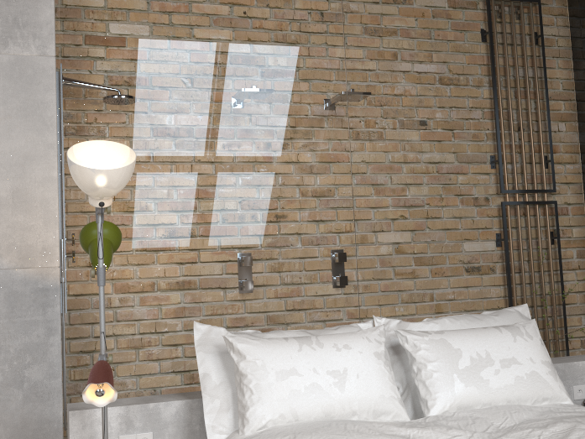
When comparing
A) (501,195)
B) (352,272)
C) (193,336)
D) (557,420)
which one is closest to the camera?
(557,420)

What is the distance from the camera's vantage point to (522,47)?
13.7 feet

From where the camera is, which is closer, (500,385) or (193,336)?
(500,385)

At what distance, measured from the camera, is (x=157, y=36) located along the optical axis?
138 inches

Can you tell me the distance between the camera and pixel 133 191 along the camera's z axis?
341 centimetres

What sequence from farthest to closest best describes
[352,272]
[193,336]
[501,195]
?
[501,195] → [352,272] → [193,336]

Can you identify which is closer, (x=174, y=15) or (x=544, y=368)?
(x=544, y=368)

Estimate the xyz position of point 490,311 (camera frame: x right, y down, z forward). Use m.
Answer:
(0.98, 0.46, 3.74)

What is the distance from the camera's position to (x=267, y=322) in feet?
11.7

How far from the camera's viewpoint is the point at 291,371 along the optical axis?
2967 mm

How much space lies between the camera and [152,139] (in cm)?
345

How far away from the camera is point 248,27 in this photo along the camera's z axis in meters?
3.66

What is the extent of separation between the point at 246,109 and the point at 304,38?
492mm

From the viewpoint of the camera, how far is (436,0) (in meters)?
4.02

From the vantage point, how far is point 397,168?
3857 mm

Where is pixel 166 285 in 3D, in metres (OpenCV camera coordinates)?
(-0.58, 0.31, 3.42)

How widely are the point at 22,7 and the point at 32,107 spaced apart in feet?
1.80

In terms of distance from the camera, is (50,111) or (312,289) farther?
(50,111)

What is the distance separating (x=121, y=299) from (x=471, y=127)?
2050 millimetres

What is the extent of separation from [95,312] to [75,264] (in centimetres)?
23

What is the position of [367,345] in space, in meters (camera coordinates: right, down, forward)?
(0.31, 0.53, 3.14)

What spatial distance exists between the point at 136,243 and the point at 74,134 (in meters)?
0.57

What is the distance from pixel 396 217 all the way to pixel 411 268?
27 centimetres
